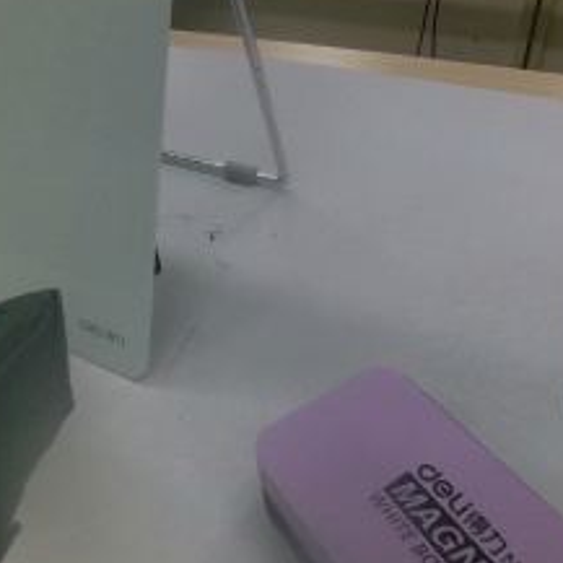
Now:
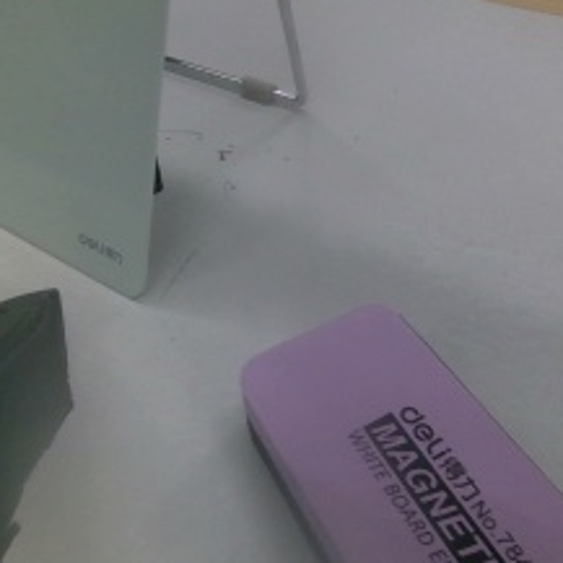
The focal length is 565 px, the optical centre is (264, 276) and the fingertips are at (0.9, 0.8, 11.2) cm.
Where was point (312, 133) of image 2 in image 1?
[297, 210]
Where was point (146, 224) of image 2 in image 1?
[148, 305]
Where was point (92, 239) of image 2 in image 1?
[92, 324]
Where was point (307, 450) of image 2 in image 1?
[329, 516]
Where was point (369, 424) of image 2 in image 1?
[389, 485]
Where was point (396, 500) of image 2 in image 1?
[425, 560]
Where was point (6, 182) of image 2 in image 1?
[4, 274]
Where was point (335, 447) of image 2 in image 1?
[358, 511]
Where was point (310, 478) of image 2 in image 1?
[333, 544]
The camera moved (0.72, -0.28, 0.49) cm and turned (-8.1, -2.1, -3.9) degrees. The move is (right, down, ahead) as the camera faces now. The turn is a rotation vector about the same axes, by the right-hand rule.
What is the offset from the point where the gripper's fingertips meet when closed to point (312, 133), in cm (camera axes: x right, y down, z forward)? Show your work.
Match in image 1: (297, 210)
Lens distortion: small
Corrected for the turn = (297, 210) rotated by (8.1, 2.1, 3.9) degrees = (326, 130)
Parallax in x = 326 - 312 = 14 px
Pixels from centre = 326 - 264 = 62 px
Depth = (focal length · move right - pixels from centre · move ahead) / parallax = (565 · 0.72 - 62 · 0.49) / 14 = (406.8 - 30.38) / 14 = 376.42 / 14 = 26.9 cm
Right of the camera = (x - centre x) · depth / focal length = (312 - 264) · 26.9 / 565 = 2.3 cm
Down from the camera = (y - centre y) · depth / focal length = (133 - 276) · 26.9 / 565 = -6.8 cm
From the fingertips = (right, down, depth) - fingertips = (2.3, -6.8, 26.9) - (0.9, 0.8, 11.2) = (1.4, -7.6, 15.7) cm
Between the fingers? no
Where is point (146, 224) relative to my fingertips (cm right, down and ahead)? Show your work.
Match in image 1: (148, 305)
Lens distortion: small
Corrected for the turn = (148, 305) rotated by (8.1, 2.1, 3.9) degrees = (170, 218)
Parallax in x = 170 - 146 = 24 px
Pixels from centre = 170 - 264 = -94 px
Depth = (focal length · move right - pixels from centre · move ahead) / parallax = (565 · 0.72 - (-94) · 0.49) / 24 = (406.8 - (-46.06)) / 24 = 452.86 / 24 = 18.9 cm
Right of the camera = (x - centre x) · depth / focal length = (146 - 264) · 18.9 / 565 = -3.9 cm
Down from the camera = (y - centre y) · depth / focal length = (224 - 276) · 18.9 / 565 = -1.7 cm
From the fingertips = (right, down, depth) - fingertips = (-3.9, -1.7, 18.9) - (0.9, 0.8, 11.2) = (-4.8, -2.5, 7.7) cm
Between the fingers? no
